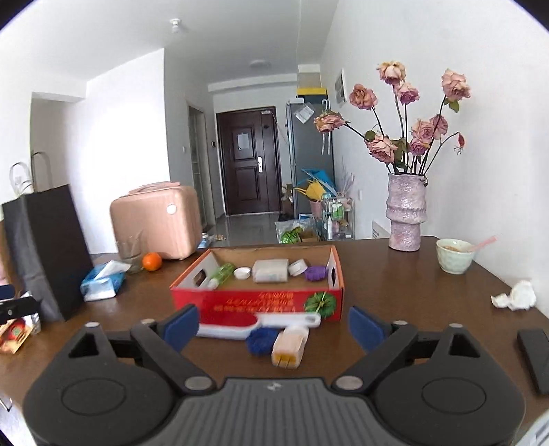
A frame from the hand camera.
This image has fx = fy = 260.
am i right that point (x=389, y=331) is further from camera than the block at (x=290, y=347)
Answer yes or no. No.
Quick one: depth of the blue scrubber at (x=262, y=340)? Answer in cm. The blue scrubber at (x=262, y=340) sits 37.0 cm from the camera.
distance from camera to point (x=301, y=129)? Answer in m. The depth of point (x=301, y=129) is 3.115 m.
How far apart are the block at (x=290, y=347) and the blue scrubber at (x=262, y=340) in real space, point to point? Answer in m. The 3D distance between the block at (x=290, y=347) and the blue scrubber at (x=262, y=340) comes to 0.055 m.
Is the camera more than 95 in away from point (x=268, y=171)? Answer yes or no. Yes.
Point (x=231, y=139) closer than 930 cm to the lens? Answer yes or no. Yes.
